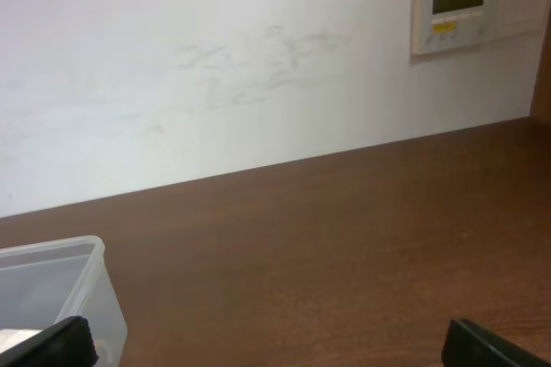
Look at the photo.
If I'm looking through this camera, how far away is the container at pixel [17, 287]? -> 31.1 cm
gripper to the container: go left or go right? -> Left
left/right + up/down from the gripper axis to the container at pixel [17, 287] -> 21.2 cm to the left; 12.5 cm down
